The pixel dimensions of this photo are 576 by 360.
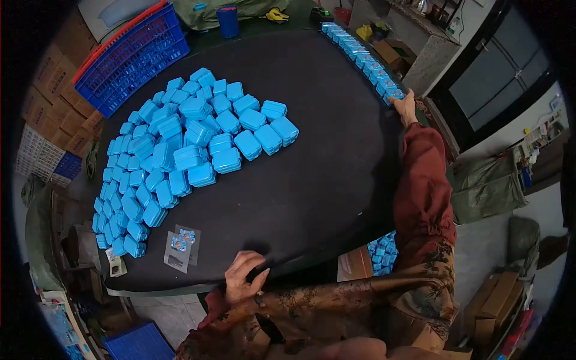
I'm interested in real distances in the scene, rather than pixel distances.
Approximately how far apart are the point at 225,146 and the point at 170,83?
1.166ft

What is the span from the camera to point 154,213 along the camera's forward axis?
1.053 feet

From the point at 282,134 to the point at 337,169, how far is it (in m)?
0.146

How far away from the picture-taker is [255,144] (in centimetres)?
37.3

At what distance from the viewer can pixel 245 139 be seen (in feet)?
1.234

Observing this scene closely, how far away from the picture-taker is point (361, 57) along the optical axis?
0.474m

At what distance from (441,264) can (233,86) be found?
0.557m

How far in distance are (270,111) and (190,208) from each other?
11.50 inches

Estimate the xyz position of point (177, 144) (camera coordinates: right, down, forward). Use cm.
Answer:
(-27.5, -9.4, 36.1)

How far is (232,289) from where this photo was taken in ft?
0.898

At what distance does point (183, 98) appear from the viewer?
1.336 ft

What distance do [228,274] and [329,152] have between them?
1.154 ft

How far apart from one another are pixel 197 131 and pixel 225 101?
122 millimetres

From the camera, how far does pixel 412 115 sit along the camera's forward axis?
366 millimetres

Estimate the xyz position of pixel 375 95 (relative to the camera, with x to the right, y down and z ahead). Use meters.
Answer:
(0.255, -0.285, 0.492)

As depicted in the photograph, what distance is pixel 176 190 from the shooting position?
340mm

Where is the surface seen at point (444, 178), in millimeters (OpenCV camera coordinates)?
(277, -12, 258)

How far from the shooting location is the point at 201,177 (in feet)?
1.158
